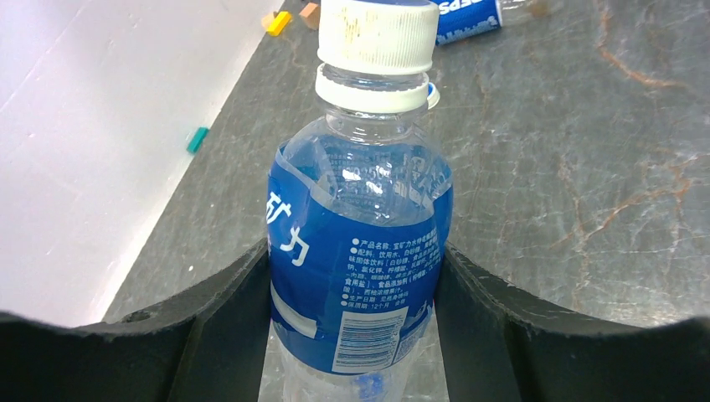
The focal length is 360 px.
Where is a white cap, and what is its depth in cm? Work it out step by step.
Position in the image: (376, 35)
Edges: (319, 37), (435, 37)
Span in pixels = 435 - 319 = 116 px
Physical span ≈ 2.8 cm
Depth = focal length * physical span / span in pixels = 360 * 2.8 / 116 = 8.7 cm
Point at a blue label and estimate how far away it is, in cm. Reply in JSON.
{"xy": [353, 268], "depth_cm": 9.9}
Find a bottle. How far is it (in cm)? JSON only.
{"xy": [361, 194], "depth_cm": 9.6}
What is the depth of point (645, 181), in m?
0.280
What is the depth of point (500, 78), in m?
0.390
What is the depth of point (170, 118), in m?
0.629
